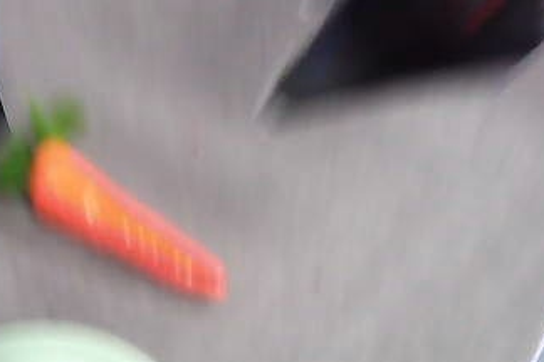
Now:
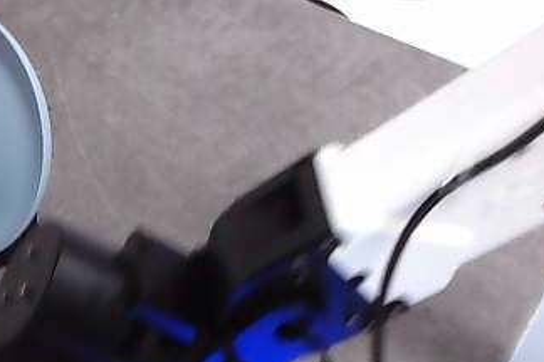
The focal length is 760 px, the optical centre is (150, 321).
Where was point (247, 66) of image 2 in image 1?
out of view
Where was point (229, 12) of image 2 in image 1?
out of view
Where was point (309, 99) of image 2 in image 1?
out of view
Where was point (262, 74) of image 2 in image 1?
out of view
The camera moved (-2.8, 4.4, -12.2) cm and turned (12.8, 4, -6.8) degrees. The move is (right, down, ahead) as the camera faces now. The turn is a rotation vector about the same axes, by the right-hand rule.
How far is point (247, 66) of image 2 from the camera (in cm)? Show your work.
In image 1: out of view, so can't triangulate
Depth by eye ~ 85.6 cm
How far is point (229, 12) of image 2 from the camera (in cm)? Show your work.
In image 1: out of view, so can't triangulate
Depth by eye ~ 92.7 cm
